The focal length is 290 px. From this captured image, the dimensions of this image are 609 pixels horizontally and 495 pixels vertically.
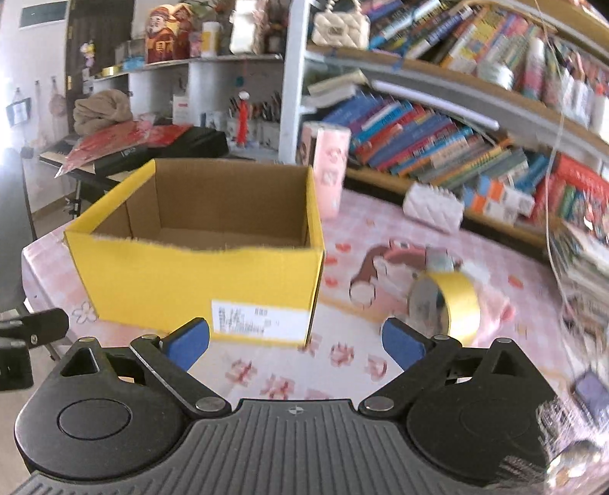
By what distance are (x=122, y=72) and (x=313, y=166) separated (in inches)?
43.75

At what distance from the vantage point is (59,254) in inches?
13.20

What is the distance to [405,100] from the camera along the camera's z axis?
58.3 cm

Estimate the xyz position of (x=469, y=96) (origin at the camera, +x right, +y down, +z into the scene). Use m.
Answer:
(0.415, -0.376, 0.554)

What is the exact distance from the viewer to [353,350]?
0.917ft

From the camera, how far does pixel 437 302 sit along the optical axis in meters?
0.319

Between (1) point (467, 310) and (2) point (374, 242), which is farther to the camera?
(2) point (374, 242)

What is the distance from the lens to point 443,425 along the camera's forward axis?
43 millimetres

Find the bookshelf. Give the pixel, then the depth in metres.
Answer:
(439, 128), 0.573 metres

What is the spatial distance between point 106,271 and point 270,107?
0.790 m

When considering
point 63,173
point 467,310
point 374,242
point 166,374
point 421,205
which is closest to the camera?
point 166,374

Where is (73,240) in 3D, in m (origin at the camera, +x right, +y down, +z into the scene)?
(-0.209, -0.008, 0.197)

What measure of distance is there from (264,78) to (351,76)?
455mm

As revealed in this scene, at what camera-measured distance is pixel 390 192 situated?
673 millimetres

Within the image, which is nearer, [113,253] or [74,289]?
[113,253]

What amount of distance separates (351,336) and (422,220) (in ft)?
1.121

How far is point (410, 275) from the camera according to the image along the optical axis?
402mm

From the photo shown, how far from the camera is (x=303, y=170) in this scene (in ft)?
1.271
